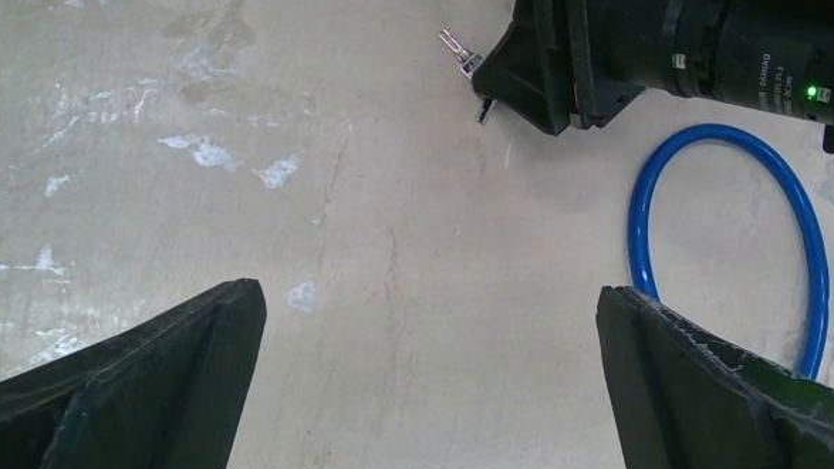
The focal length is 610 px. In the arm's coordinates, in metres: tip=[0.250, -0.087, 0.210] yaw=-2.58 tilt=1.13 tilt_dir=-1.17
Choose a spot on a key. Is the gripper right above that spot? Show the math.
Key: at (470, 57)
Spot straight below the gripper: (322, 332)
Offset right in the picture ≈ 0.083 m
Offset up in the picture ≈ 0.176 m
Picture right, in the arm's axes = (cos(yaw), sin(yaw)) = (cos(-2.58), sin(-2.58)) = (-0.846, -0.533)
Picture up, in the arm's axes = (-sin(yaw), cos(yaw)) = (0.533, -0.846)
Move = offset right × picture right + offset up × picture up = 0.083 × (-0.846, -0.533) + 0.176 × (0.533, -0.846) = (0.024, -0.193) m
New position = tip + move = (0.250, -0.087) + (0.024, -0.193) = (0.274, -0.280) m
Length of the move = √(0.024² + (-0.193)²) = 0.194 m
Lined up (within 0.02 m)? 0.194 ≥ 0.02, so no
